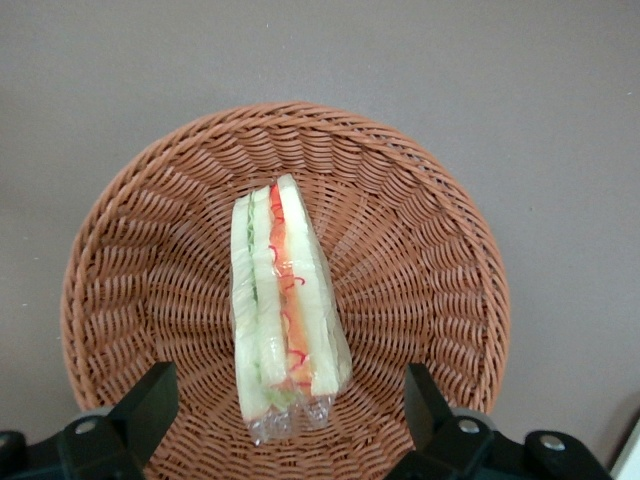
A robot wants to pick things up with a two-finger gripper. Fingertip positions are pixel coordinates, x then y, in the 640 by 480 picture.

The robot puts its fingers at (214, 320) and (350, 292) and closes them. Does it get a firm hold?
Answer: Yes

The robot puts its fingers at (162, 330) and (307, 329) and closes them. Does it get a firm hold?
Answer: No

